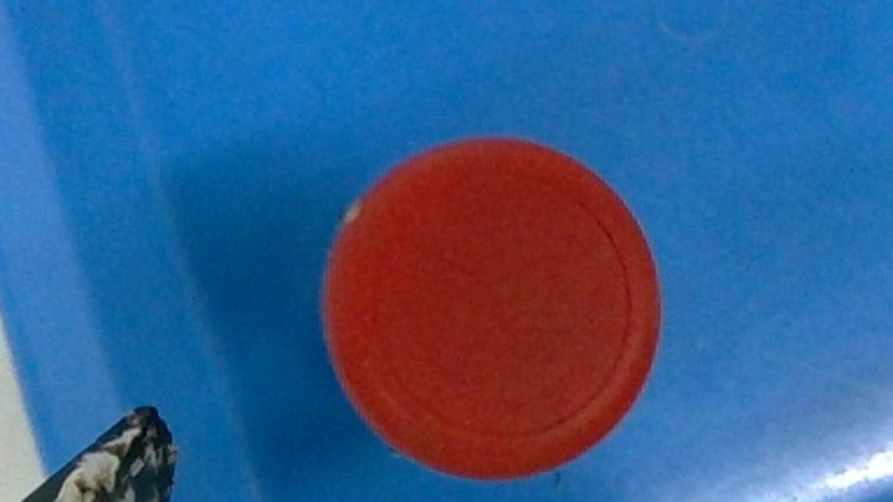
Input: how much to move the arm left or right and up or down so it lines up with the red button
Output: Left by 0.3 inches, up by 0.4 inches
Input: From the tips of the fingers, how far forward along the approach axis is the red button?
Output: 0.5 inches
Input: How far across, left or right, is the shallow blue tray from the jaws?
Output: Right by 3.1 inches
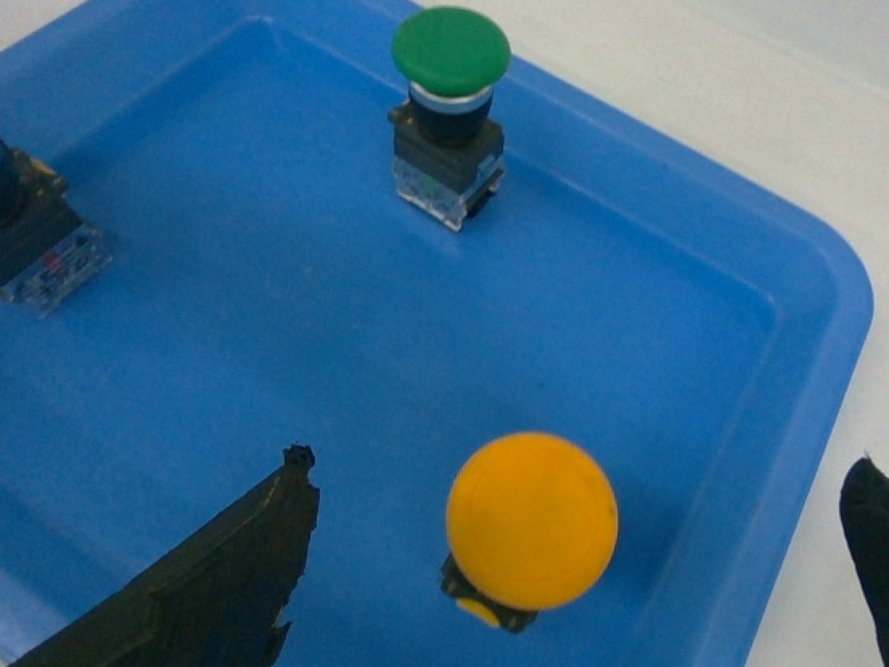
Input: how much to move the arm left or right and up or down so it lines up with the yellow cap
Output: Left by 0.3 inches, down by 1.3 inches
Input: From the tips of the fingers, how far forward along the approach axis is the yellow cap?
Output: 0.9 inches
